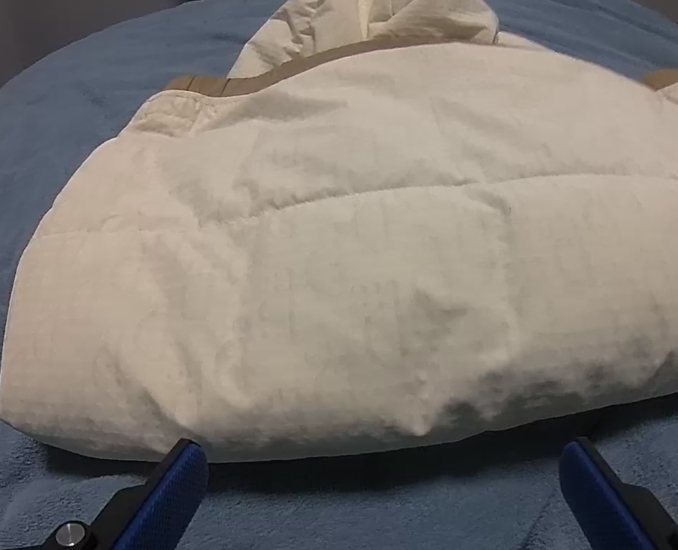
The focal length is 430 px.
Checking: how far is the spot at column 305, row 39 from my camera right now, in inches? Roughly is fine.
13 inches.
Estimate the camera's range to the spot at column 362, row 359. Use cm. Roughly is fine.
14 centimeters.
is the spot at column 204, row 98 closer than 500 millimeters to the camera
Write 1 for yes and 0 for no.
1
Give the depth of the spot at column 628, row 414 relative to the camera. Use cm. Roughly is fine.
16 centimeters.
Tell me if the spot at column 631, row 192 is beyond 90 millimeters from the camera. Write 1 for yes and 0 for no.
1
